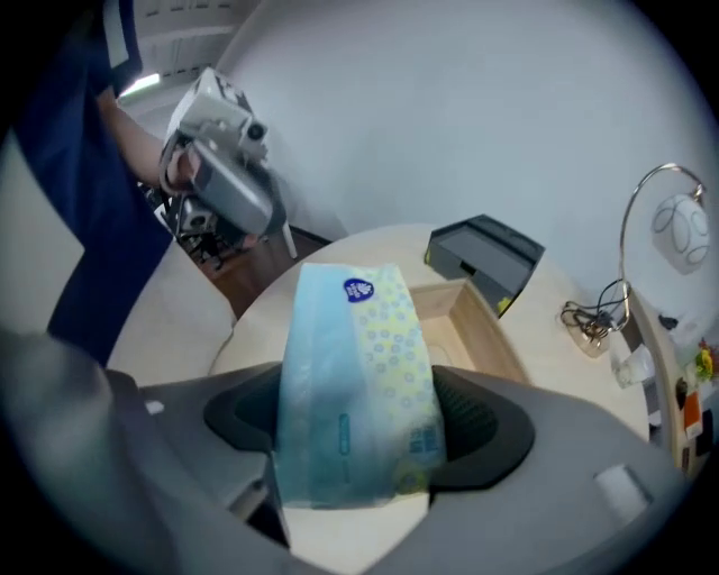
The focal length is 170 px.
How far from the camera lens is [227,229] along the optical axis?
132mm

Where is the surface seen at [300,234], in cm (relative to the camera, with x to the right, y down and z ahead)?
(-72.3, -61.3, 191.8)

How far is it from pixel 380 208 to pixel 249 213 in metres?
1.15

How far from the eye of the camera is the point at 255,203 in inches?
3.95

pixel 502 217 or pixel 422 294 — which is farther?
pixel 502 217

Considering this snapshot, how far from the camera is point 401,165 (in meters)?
0.86

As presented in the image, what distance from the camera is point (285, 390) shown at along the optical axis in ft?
0.22

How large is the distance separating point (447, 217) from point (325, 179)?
992 mm

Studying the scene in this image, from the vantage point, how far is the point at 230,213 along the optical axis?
0.339 feet

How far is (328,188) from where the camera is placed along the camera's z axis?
4.180 ft

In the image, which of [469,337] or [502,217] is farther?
[502,217]

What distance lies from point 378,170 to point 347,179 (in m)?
0.27

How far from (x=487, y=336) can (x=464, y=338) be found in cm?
4.9

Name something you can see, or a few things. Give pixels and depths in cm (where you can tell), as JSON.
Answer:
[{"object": "open wooden container", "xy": [455, 310], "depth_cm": 24.7}, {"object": "tissue pack", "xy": [355, 382]}]

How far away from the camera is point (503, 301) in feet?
0.79

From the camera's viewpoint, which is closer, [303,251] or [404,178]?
[404,178]

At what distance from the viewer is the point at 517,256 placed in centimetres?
30.2

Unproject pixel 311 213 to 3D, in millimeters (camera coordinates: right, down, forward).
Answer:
(-491, -712, 1580)
